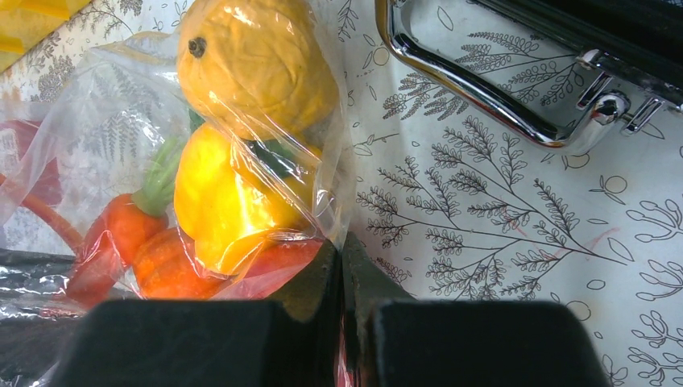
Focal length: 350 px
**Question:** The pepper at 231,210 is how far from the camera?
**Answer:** 0.164 metres.

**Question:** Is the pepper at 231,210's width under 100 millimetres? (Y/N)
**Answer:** Y.

